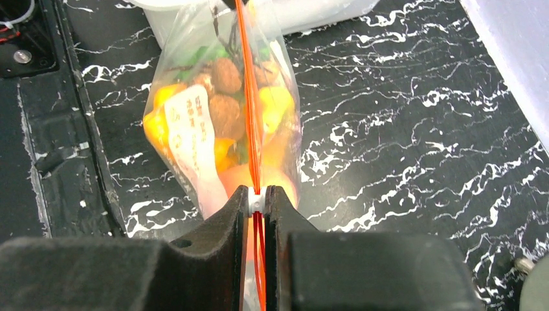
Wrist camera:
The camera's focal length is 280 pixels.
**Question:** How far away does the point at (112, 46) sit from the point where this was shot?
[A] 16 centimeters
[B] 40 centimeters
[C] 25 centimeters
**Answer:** [B] 40 centimeters

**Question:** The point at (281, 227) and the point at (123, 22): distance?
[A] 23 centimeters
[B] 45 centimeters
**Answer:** [B] 45 centimeters

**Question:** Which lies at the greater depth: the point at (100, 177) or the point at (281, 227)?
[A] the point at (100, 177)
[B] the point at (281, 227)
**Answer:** [A] the point at (100, 177)

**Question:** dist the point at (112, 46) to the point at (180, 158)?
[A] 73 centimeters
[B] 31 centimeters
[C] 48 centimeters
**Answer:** [B] 31 centimeters

